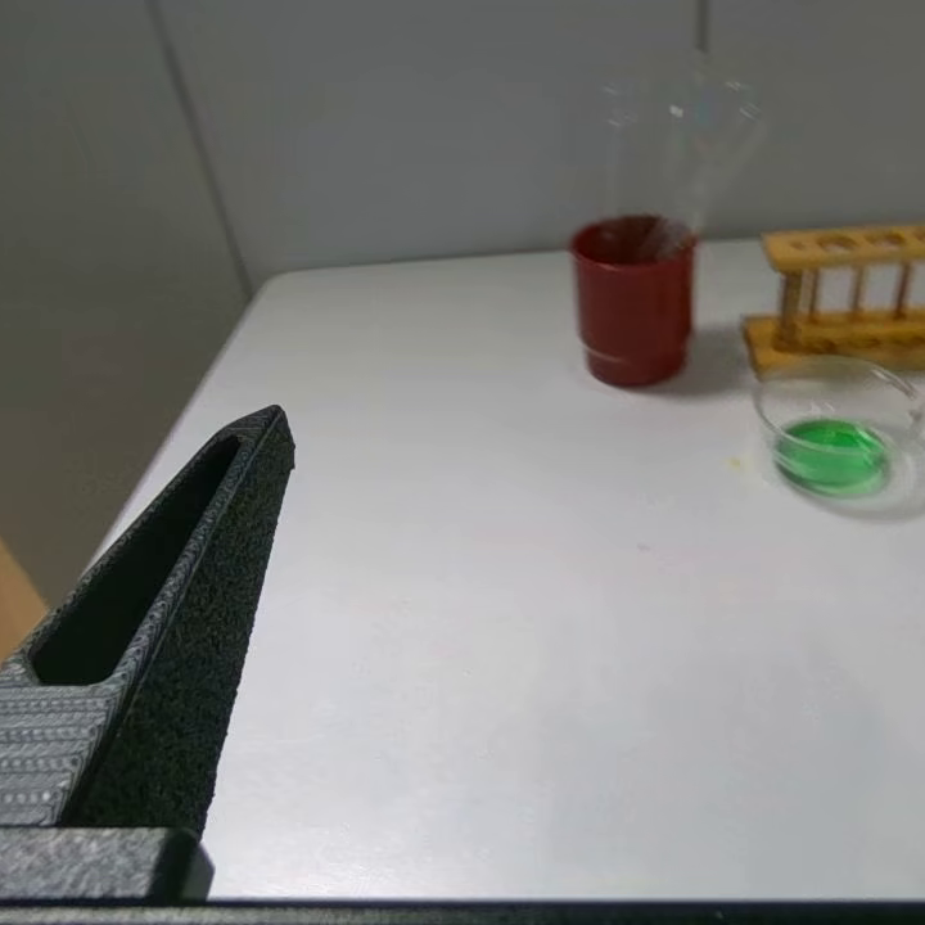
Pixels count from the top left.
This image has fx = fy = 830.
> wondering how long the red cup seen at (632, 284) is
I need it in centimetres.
approx. 11.1 cm
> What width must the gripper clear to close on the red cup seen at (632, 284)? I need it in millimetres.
approx. 70 mm
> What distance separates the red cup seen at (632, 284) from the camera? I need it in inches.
approx. 19.5 in
